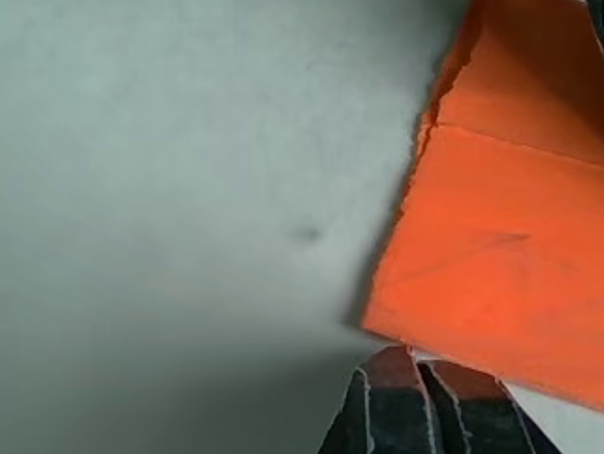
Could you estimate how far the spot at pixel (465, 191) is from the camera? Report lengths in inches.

4.8 in

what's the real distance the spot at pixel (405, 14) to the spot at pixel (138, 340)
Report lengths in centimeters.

7.7 cm

